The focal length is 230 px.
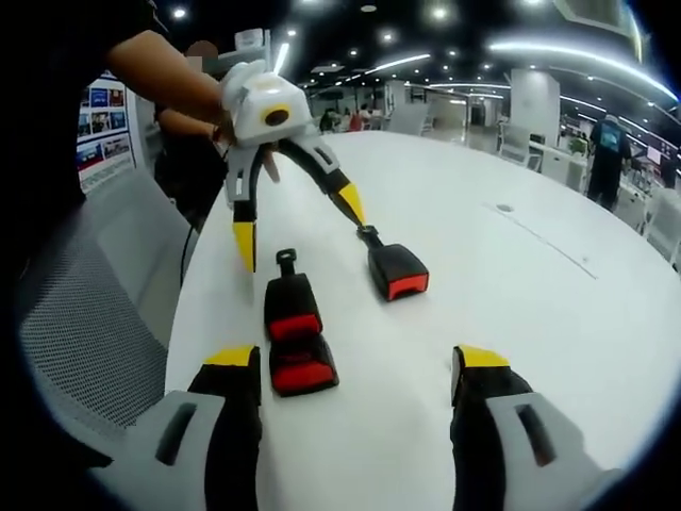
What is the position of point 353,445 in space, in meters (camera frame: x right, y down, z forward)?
(0.005, 0.142, 0.121)

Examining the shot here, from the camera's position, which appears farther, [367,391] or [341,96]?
[341,96]

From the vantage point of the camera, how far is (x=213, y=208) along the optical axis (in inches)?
21.87

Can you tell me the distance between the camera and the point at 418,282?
9.04 inches

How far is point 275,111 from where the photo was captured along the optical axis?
0.158m

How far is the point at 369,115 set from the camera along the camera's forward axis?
4810 mm

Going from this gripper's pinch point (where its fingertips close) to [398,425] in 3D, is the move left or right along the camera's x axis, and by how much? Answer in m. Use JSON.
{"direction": "right", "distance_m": 0.035}

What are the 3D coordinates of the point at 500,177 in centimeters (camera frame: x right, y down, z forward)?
(56.8, -28.0, 65.8)

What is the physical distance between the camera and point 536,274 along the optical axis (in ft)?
0.804

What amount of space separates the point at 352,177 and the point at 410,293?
482mm

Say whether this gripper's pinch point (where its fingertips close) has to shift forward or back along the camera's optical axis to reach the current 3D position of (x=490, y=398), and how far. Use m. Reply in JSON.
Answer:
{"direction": "back", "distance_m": 0.050}

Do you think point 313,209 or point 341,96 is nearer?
point 313,209

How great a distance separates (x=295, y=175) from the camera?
74.2cm

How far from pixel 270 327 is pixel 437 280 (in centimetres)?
19.9

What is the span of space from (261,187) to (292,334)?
1.924 ft

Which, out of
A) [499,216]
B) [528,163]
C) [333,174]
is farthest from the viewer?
[528,163]

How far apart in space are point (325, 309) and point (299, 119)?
7.61 inches

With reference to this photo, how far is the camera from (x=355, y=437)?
127mm

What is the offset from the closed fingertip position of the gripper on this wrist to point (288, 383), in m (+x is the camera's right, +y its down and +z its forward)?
(-0.048, 0.036, 0.019)

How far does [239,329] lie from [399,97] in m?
6.867

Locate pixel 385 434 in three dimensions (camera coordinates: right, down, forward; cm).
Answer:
(2.9, 13.6, 12.6)

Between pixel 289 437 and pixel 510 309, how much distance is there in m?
0.259

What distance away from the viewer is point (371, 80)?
201.45 inches

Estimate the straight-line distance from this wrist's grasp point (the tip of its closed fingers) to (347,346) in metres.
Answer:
0.078

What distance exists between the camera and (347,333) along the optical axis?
212 mm

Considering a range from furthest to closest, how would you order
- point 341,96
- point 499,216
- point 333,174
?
point 341,96
point 499,216
point 333,174

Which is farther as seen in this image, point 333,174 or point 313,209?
point 313,209
